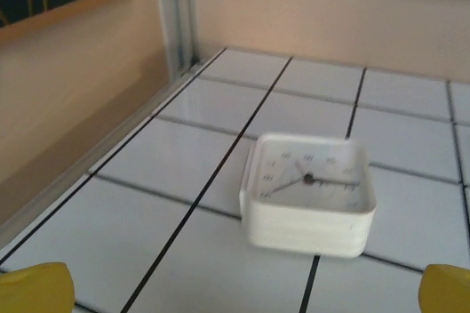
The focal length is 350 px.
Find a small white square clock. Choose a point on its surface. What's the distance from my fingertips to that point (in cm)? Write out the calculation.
Where the fingertips would meet: pixel (245, 282), depth ≈ 9.4 cm
Small white square clock: pixel (308, 195), depth ≈ 24.0 cm
Ahead = object depth - fingertip depth = 24.0 - 9.4 = 14.6 cm
Right of the fingertips ≈ 4.5 cm
Down from the fingertips ≈ -0.6 cm
Straight-line distance = √(ahead² + right² + down²) = √(14.6² + 4.5² + (-0.6)²) = 15.3 cm
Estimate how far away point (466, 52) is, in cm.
41.2
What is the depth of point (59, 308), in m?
0.088
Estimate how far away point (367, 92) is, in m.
0.416
